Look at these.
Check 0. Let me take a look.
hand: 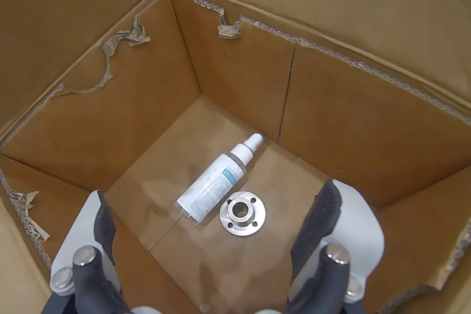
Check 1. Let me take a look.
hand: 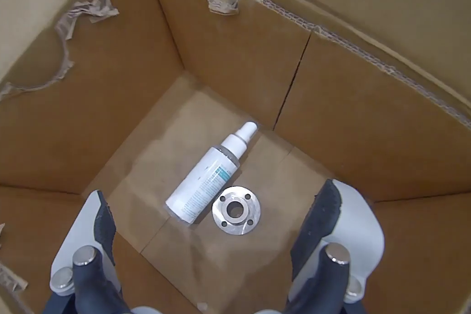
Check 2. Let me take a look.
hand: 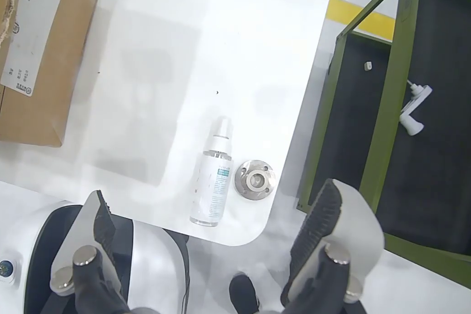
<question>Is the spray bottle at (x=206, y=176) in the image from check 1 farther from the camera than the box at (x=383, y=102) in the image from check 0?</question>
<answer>yes</answer>
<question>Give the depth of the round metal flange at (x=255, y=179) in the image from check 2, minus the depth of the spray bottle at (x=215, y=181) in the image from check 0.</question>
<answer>48 mm</answer>
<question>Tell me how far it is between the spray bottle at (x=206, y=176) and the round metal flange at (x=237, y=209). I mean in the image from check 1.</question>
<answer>60 mm</answer>
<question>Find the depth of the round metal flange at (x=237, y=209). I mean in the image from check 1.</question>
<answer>261 mm</answer>
